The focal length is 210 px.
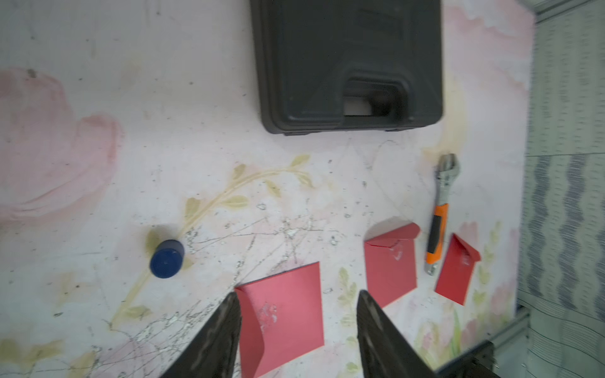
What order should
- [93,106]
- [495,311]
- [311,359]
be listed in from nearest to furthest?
[93,106] < [311,359] < [495,311]

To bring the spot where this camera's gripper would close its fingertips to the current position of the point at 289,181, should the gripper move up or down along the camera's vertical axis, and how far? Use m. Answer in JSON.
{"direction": "up", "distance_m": 0.053}

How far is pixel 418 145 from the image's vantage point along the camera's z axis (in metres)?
0.35

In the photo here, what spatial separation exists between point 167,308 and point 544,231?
85.4 cm

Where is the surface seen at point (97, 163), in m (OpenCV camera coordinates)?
(-0.168, -0.016, 0.178)

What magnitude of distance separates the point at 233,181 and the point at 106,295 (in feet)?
0.47

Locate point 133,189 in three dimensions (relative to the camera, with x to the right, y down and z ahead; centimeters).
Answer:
(-14.7, 0.5, 18.9)

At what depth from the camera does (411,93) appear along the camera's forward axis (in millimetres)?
245

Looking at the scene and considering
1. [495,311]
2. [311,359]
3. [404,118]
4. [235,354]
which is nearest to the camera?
[235,354]

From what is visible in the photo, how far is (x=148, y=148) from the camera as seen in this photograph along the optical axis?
0.19m

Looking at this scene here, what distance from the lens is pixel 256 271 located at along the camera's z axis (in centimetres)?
24.2

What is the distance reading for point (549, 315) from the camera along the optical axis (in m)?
0.55

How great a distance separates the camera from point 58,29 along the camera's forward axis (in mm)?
164

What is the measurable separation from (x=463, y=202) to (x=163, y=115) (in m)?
0.51

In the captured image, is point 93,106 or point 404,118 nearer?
point 93,106

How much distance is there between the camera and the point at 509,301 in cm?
52.8

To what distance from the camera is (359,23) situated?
0.681ft

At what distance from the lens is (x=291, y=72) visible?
0.18m

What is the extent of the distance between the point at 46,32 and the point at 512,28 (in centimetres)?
76.3

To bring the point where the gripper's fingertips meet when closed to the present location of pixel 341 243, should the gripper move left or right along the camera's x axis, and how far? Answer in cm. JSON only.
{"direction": "right", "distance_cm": 5.9}

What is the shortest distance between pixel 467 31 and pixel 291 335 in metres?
0.57

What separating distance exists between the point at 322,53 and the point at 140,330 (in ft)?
0.96

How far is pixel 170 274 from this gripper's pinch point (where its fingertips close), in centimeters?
14.3

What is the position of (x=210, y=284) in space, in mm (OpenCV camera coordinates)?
(-92, 99, 222)

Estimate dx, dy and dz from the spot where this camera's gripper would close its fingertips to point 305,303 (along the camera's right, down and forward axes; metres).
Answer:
(0.009, 0.093, 0.177)

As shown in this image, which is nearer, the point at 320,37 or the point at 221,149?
the point at 320,37

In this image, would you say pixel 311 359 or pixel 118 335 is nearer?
pixel 118 335
